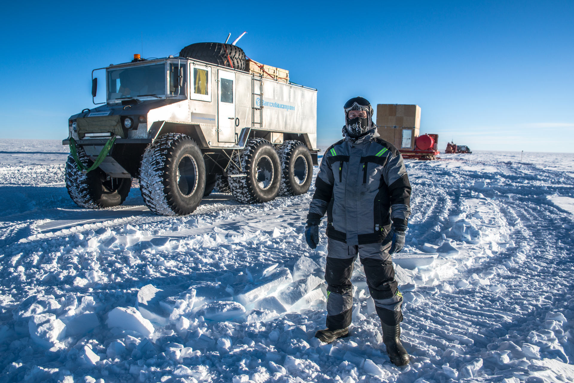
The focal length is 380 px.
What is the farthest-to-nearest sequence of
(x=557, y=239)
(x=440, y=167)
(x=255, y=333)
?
(x=440, y=167), (x=557, y=239), (x=255, y=333)

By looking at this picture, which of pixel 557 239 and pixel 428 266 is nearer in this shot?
pixel 428 266

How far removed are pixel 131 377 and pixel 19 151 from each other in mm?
34289

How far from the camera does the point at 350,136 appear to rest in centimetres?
267

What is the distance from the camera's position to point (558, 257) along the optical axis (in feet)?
15.3

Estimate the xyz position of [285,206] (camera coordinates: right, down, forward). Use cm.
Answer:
(-2, 31, 770)

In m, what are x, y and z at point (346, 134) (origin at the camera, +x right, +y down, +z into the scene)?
(0.42, -0.40, 2.69)

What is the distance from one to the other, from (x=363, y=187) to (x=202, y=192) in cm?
464

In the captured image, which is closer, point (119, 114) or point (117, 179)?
point (119, 114)

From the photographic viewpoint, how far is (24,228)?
5.29 metres

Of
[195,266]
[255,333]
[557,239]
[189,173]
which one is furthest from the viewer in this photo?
[189,173]

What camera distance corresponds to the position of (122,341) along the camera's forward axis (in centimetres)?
251

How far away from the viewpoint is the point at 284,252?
4.52m

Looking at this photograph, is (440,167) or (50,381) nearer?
(50,381)

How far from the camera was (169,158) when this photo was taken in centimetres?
591

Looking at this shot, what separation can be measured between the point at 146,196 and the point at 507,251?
5254 millimetres

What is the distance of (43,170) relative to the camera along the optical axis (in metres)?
14.5

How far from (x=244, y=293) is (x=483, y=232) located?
411cm

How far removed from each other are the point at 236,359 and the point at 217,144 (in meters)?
5.48

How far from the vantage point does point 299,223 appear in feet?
19.7

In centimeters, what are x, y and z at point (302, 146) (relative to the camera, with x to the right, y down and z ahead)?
(40, -115, 962)

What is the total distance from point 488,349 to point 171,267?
2.93m

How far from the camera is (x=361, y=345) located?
263 centimetres
